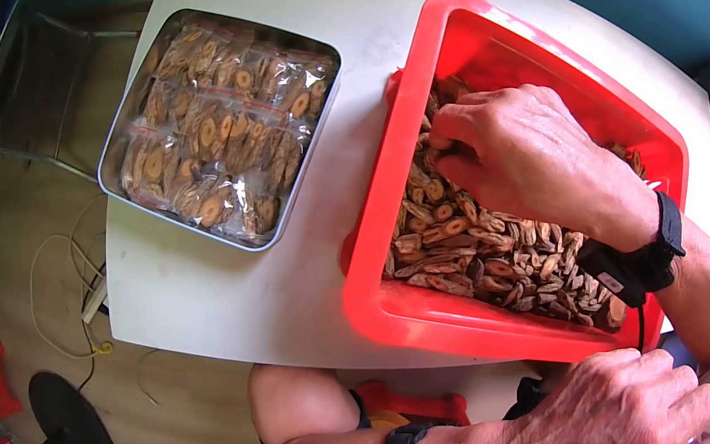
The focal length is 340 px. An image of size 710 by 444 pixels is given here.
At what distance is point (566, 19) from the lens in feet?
1.130

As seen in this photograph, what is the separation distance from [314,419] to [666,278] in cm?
31.8

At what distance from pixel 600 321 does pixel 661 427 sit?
208mm

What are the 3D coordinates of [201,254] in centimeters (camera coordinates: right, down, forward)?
(-14.6, 3.0, 30.1)

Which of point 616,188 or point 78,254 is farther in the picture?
point 78,254

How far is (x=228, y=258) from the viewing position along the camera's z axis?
1.004ft

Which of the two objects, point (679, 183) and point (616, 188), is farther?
point (679, 183)

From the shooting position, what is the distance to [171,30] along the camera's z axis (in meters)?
0.272

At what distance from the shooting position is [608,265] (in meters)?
0.204

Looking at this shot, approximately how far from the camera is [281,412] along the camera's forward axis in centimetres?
28.8

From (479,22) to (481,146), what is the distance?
0.313 ft

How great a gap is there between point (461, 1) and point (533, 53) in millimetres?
67

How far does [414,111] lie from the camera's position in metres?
0.185

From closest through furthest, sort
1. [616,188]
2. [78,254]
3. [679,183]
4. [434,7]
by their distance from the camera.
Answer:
1. [616,188]
2. [434,7]
3. [679,183]
4. [78,254]

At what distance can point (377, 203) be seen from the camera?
0.597 ft

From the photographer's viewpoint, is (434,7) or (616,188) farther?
(434,7)

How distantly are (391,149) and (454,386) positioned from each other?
0.859 metres

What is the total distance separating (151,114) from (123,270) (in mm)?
159

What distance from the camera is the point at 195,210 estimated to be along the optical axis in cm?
28.5

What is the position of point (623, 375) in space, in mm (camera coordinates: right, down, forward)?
(128, 74, 114)

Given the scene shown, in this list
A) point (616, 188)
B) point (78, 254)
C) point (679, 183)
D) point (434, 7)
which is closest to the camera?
point (616, 188)

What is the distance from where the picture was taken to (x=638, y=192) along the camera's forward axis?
6.24 inches

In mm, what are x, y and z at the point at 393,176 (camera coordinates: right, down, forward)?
(21, -25, 183)
